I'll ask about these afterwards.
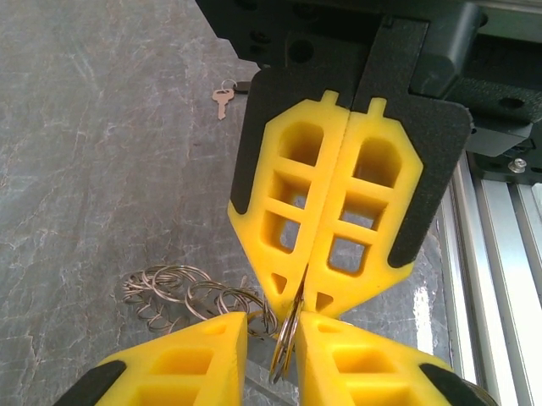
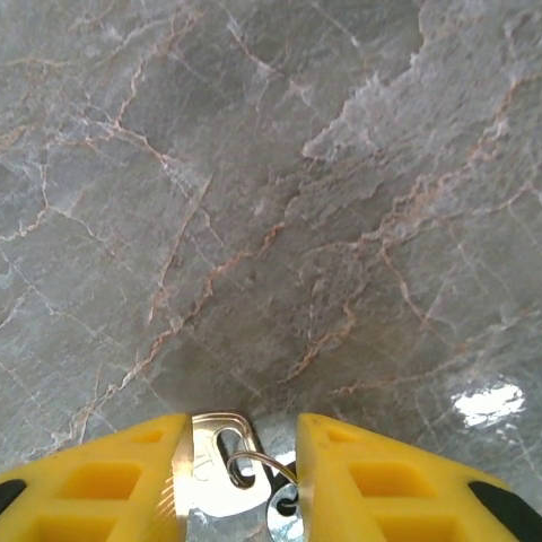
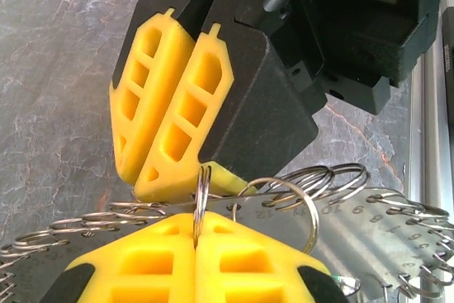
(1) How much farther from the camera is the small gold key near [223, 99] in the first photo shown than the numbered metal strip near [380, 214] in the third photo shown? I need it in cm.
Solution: 26.7cm
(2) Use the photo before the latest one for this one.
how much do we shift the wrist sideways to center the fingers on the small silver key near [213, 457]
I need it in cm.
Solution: 0.7cm left
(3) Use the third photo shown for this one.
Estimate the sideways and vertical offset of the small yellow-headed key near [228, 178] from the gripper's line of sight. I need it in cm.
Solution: 1.0cm right, then 1.1cm up
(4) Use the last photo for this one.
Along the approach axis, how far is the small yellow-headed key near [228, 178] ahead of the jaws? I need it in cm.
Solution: 0.9cm
